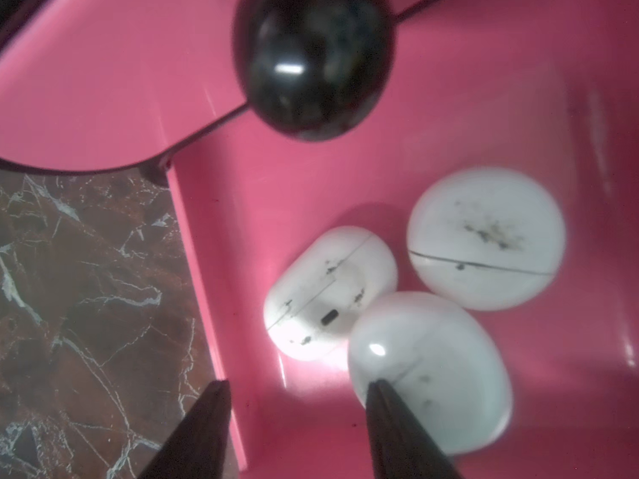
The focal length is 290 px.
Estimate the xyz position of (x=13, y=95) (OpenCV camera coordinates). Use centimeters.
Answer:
(-6.3, -2.8, 5.3)

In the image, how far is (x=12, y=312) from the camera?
0.251 m

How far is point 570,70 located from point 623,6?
0.73 inches

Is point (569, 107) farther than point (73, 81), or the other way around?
point (569, 107)

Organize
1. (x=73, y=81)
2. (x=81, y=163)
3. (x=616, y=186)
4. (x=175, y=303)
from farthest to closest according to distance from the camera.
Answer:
(x=175, y=303)
(x=616, y=186)
(x=81, y=163)
(x=73, y=81)

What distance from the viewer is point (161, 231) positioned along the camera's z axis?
0.189m

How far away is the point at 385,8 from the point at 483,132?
0.087 meters

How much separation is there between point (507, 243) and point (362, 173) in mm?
61

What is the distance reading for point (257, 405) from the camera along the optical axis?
0.483 ft

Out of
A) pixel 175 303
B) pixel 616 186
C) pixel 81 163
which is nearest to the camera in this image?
pixel 81 163

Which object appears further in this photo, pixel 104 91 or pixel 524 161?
pixel 524 161

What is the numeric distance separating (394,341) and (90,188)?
0.785ft

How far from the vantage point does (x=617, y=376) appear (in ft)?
0.382

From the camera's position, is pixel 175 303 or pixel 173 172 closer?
pixel 173 172

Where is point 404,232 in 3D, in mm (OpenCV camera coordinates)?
(37, -3, 131)

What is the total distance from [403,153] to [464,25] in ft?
0.161

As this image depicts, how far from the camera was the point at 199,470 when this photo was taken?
0.069 meters

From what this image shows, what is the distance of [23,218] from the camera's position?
236 millimetres

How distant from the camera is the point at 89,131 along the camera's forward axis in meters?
0.072

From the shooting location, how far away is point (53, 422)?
0.241 metres

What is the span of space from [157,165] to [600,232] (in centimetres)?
17.1

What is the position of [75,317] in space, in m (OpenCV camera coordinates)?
(-0.202, 0.061, 0.223)

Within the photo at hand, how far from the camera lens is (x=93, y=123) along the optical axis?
70 millimetres
